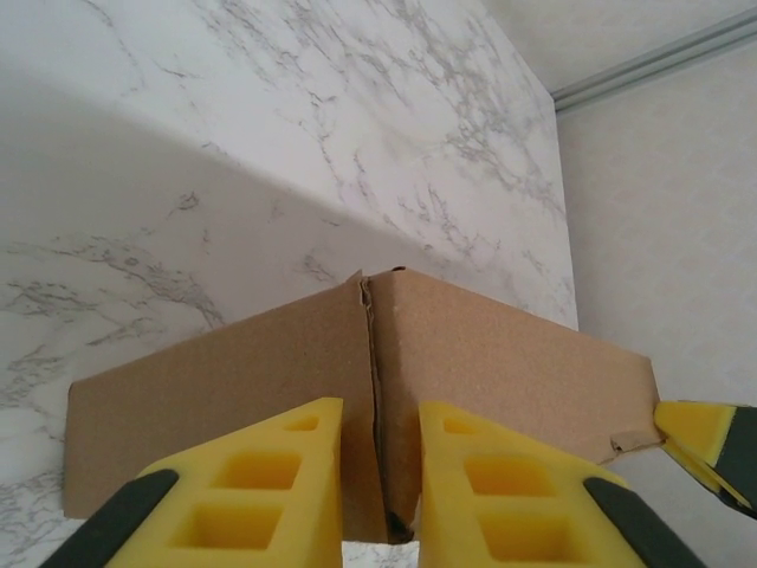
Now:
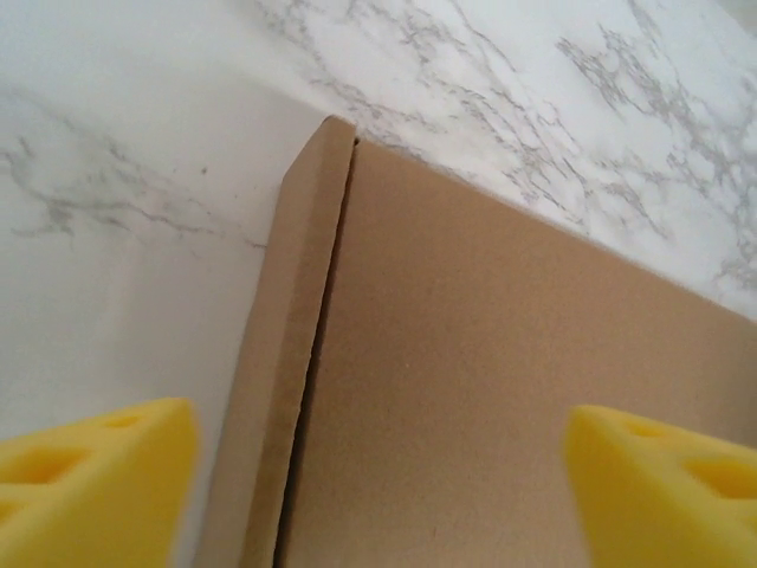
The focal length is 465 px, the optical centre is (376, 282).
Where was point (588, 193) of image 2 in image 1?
[348, 55]
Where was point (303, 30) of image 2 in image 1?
out of view
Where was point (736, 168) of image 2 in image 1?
[459, 77]
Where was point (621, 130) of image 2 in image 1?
[374, 21]
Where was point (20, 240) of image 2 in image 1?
out of view
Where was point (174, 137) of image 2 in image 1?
out of view
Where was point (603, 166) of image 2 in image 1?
[360, 40]
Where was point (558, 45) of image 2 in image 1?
out of view
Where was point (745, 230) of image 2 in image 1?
[465, 119]
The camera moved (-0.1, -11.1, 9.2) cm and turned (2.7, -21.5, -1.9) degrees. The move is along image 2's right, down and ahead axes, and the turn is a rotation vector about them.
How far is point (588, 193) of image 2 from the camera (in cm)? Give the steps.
Same point in image 1: (348, 55)
Lens distortion: small
Corrected for the turn = (348, 55) rotated by (-2.7, 21.5, 1.9) degrees = (534, 73)
Shift in y = 73 - 193 = -120 px
Pixels from centre = 73 - 282 = -209 px
Depth = (focal length * move down - pixels from centre * move ahead) / shift = (465 * (-11.1) - (-209) * 9.2) / (-120) = (-5161.5 - (-1922.8)) / (-120) = -3238.7 / (-120) = 27.0 cm
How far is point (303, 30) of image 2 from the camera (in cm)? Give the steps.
Same point in image 1: out of view, so can't triangulate
Depth: about 18.9 cm
